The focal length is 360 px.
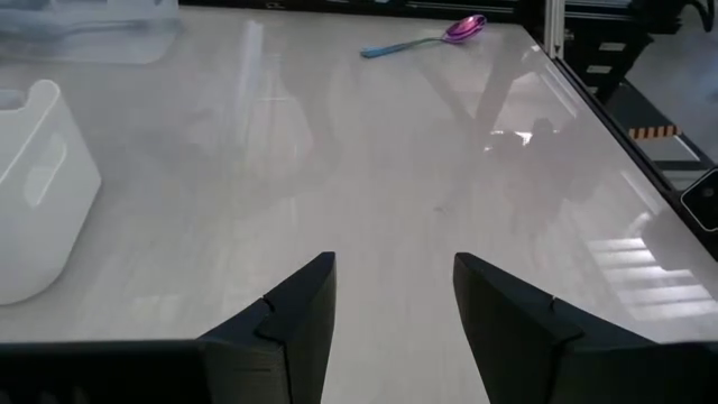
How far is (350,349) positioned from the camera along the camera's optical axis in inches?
9.40

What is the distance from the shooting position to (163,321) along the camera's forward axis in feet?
0.78

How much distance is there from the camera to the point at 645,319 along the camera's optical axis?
270 millimetres

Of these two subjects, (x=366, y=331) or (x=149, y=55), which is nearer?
(x=366, y=331)

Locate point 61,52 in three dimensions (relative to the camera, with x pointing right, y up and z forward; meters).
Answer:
(-0.348, 0.178, 0.415)

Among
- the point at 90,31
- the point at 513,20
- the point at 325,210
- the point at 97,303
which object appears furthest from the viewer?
the point at 513,20

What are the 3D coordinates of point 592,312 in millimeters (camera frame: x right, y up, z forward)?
(174, -80, 270)

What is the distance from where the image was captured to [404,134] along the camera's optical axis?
385 millimetres

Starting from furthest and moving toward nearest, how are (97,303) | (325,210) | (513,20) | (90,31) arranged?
(513,20) > (90,31) > (325,210) > (97,303)

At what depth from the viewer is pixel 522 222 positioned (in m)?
0.32

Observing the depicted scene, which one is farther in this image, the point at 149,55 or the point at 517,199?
the point at 149,55

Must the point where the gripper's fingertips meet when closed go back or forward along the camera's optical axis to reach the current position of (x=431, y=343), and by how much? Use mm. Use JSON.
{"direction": "forward", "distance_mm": 135}

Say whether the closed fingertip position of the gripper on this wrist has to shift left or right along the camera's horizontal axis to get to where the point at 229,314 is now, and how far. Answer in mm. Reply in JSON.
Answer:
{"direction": "left", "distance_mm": 99}

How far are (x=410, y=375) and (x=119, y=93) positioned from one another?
40.2 centimetres

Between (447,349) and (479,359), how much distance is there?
0.17 metres

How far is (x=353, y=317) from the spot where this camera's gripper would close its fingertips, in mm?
156

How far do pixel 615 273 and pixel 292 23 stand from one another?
52.0 centimetres

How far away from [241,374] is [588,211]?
37.2 centimetres

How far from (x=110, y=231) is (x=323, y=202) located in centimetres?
16.5

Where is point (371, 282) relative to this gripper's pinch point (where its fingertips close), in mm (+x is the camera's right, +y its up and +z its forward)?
(-3, -38, 161)

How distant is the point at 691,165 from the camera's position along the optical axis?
152.6 cm

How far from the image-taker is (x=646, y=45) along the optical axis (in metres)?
0.67

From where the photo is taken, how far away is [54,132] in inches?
9.43

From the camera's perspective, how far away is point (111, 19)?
41.1 cm

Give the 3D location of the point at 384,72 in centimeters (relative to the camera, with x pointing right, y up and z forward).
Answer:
(2.8, 17.2, 46.7)

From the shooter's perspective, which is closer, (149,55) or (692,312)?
(692,312)

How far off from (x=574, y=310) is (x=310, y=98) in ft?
1.27
